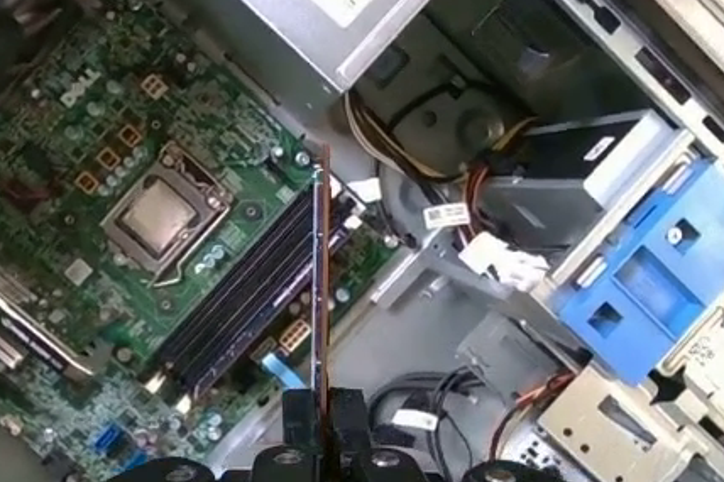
> To bring the blue drive bracket at column 687, row 241 toward the CPU socket at column 176, row 203, should the gripper drag it rightward in the image?
A) yes
B) no
B) no
> After img = np.fliplr(img), which side of the CPU socket at column 176, row 203 is the blue drive bracket at column 687, row 241 on, right or left?
A) right
B) left
B) left
